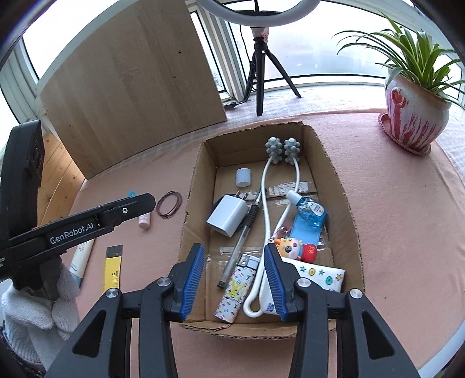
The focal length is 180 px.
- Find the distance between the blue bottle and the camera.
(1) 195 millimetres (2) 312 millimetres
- 1
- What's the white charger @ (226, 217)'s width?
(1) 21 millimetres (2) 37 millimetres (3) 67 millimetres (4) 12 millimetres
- 2
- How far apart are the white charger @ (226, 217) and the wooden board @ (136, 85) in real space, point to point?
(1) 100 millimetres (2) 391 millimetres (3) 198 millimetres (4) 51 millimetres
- 2
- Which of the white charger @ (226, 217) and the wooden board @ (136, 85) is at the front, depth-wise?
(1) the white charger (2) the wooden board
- 1
